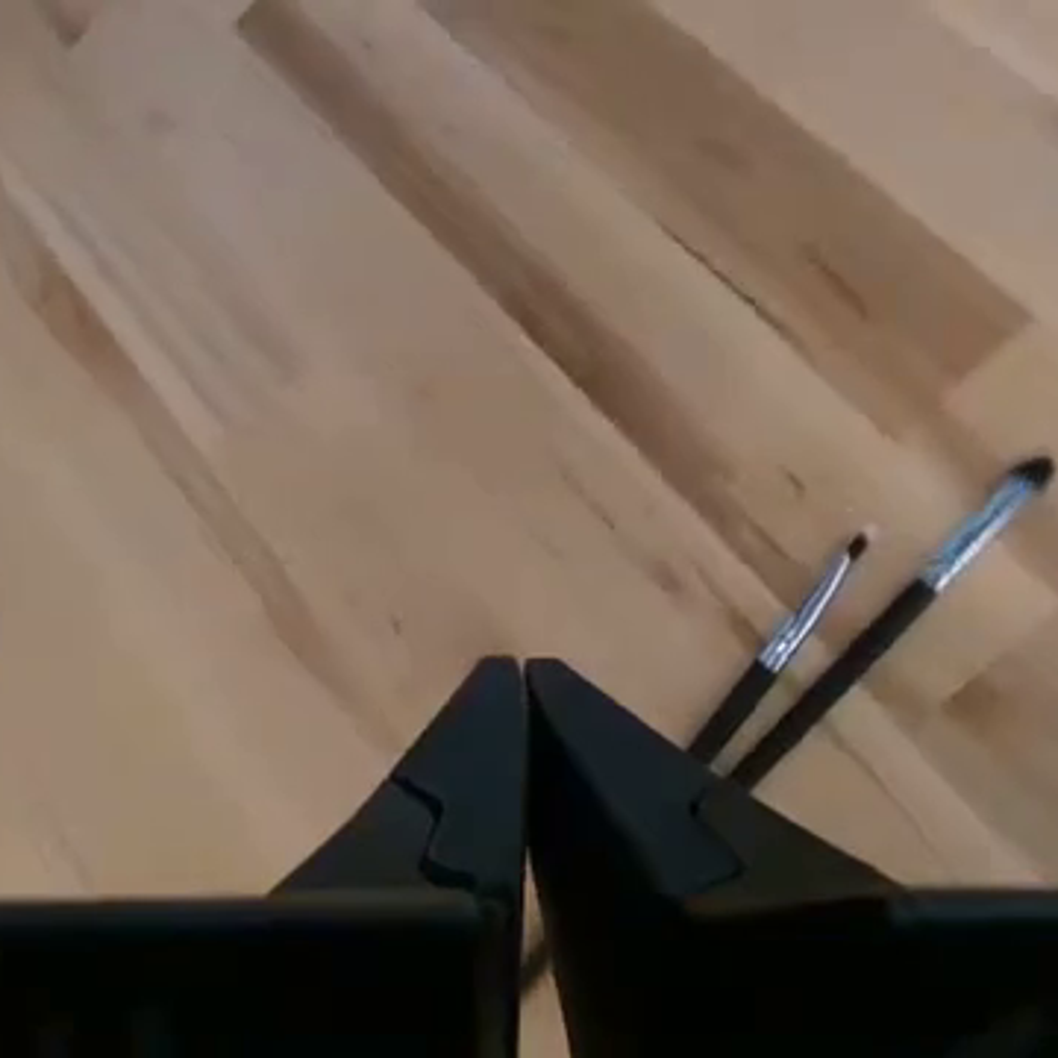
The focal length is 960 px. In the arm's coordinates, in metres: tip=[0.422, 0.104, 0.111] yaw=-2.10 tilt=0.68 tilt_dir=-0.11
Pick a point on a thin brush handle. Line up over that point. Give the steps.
Thin brush handle: at (906, 606)
Spot straight below the gripper: (652, 736)
Offset right in the picture ≈ 0.055 m
Offset up in the picture ≈ 0.026 m
Picture right, in the arm's axes = (cos(yaw), sin(yaw)) = (cos(-2.10), sin(-2.10)) = (-0.505, -0.863)
Picture up, in the arm's axes = (-sin(yaw), cos(yaw)) = (0.863, -0.505)
Move = offset right · picture right + offset up · picture up = 0.055 · (-0.505, -0.863) + 0.026 · (0.863, -0.505) = (-0.005, -0.061) m
New position = tip + move = (0.422, 0.104) + (-0.005, -0.061) = (0.417, 0.043) m
Length of the move = √((-0.005)² + (-0.061)²) = 0.061 m
Lined up before the move (within 0.02 m)? 0.061 ≥ 0.02, so no
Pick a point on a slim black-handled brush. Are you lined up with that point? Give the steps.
Slim black-handled brush: at (1030, 474)
Spot straight below the gripper: (652, 736)
Offset right in the picture ≈ 0.084 m
Offset up in the picture ≈ 0.055 m
Picture right, in the arm's axes = (cos(yaw), sin(yaw)) = (cos(-2.10), sin(-2.10)) = (-0.505, -0.863)
Picture up, in the arm's axes = (-sin(yaw), cos(yaw)) = (0.863, -0.505)
Move = offset right · picture right + offset up · picture up = 0.084 · (-0.505, -0.863) + 0.055 · (0.863, -0.505) = (0.005, -0.100) m
New position = tip + move = (0.422, 0.104) + (0.005, -0.100) = (0.427, 0.004) m
Length of the move = √(0.005² + (-0.100)²) = 0.100 m
Lined up (within 0.02 m)? 0.100 ≥ 0.02, so no
